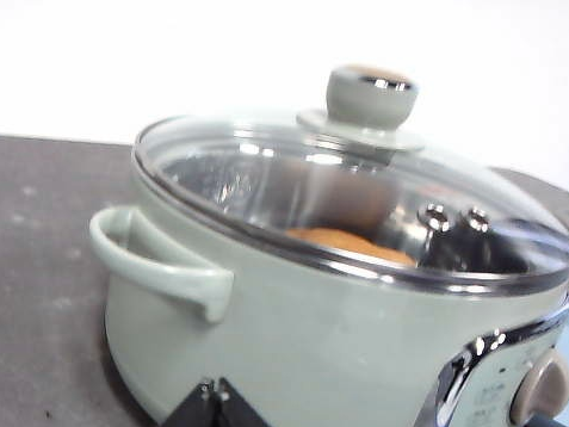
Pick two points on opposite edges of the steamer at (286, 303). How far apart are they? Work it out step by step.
Real size ≈ 26.4 cm
Edge pixels: (111, 354), (563, 224)
Size in the image = √((563 - 111)² + (354 - 224)²) = 470 px
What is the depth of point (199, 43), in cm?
76.2
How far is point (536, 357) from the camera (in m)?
0.247
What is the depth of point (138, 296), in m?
0.269
